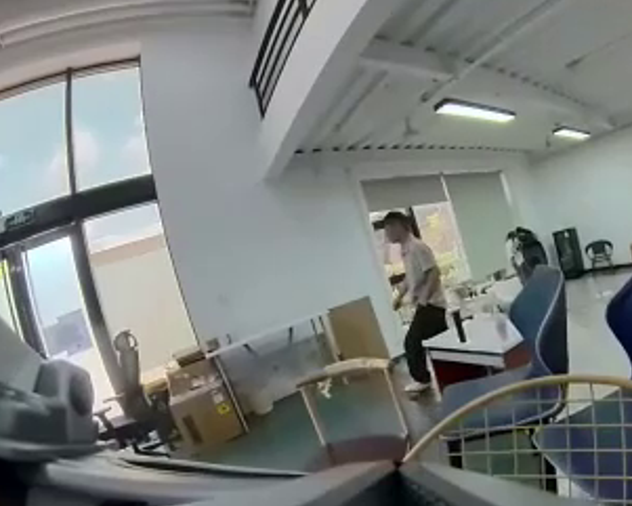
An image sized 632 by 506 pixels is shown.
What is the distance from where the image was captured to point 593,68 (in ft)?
8.11

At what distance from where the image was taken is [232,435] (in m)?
2.45

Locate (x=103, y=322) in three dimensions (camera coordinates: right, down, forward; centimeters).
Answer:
(-225.5, 63.6, 316.1)

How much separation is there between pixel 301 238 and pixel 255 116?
1.53m

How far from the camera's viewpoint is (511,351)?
1.13 meters

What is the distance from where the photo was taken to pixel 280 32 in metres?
2.85

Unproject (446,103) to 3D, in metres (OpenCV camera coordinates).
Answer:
(1.070, -1.350, 2.572)

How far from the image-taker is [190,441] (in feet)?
7.70

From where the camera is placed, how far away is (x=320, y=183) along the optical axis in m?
3.92

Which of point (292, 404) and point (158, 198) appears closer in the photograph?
point (292, 404)

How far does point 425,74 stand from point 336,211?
1.94m

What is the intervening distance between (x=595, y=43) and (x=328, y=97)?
257.8 centimetres

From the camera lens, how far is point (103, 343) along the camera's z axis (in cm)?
310.4

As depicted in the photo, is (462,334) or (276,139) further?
(276,139)

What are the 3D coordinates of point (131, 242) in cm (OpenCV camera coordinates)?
(-201.0, -15.9, 343.0)

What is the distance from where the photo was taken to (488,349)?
1210 mm

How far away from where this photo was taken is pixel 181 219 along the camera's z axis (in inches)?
132.34

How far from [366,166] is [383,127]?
67.4cm

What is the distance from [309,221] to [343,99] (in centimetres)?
140.9

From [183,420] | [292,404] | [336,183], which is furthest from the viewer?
[336,183]

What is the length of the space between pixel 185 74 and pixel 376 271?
3271 millimetres

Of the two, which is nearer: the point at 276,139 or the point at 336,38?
the point at 336,38

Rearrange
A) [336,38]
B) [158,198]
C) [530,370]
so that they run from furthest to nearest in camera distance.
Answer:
[158,198] → [336,38] → [530,370]
